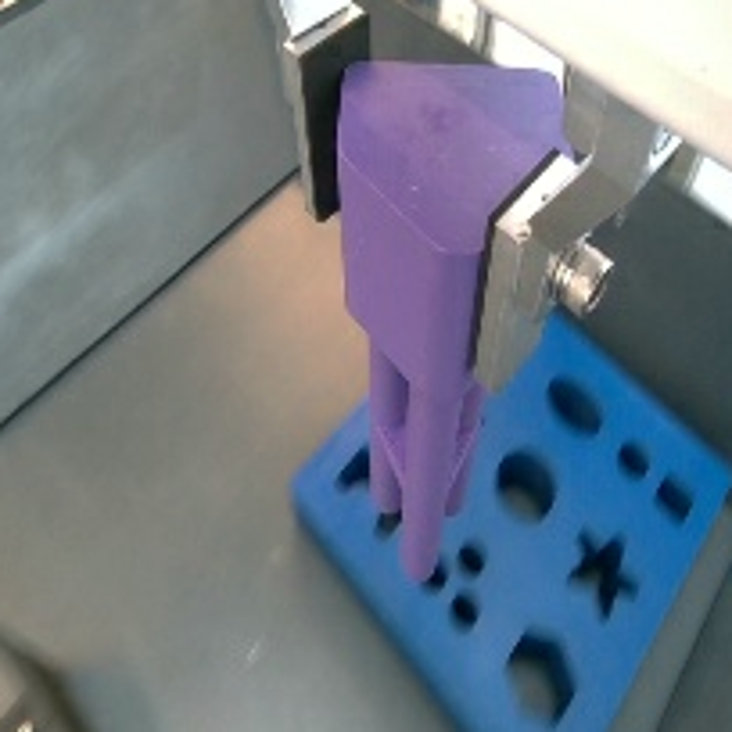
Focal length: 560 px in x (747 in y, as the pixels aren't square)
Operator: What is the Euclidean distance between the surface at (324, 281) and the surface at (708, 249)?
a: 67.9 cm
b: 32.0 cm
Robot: b
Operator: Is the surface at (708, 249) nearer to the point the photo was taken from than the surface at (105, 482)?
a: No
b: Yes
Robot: b
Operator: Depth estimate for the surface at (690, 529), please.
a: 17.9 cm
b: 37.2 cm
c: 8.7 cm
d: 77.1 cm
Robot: b
